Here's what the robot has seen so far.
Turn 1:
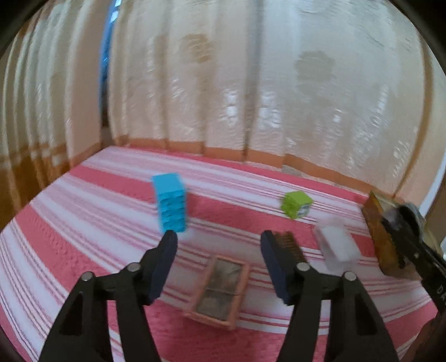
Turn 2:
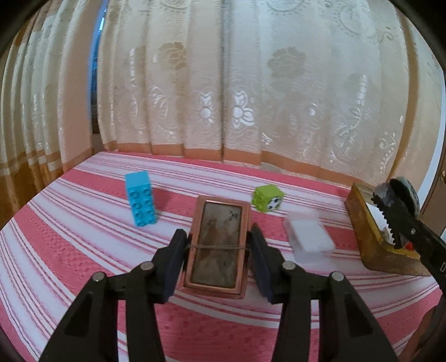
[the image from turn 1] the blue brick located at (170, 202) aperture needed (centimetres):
3
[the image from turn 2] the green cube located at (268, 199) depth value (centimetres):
25
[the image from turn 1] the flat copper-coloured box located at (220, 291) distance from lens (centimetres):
14
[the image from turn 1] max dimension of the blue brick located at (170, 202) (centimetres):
7
